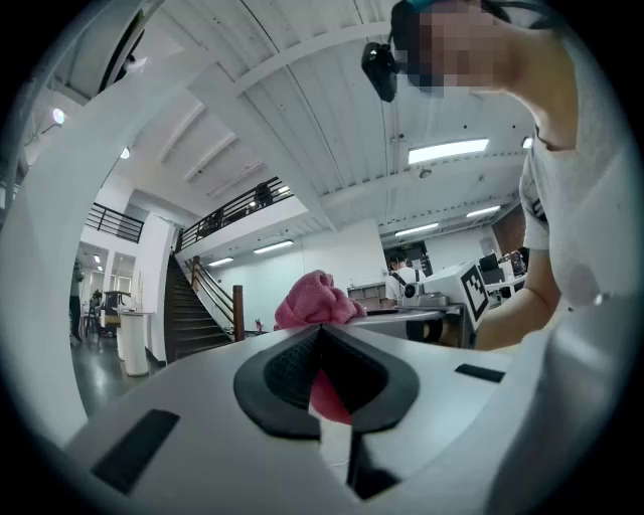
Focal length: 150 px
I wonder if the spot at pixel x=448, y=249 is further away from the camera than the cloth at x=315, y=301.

Yes.

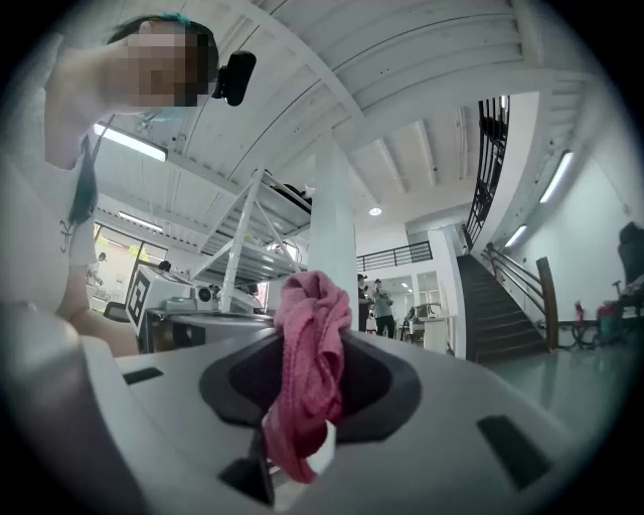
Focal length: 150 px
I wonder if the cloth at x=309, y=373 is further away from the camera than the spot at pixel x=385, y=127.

No.

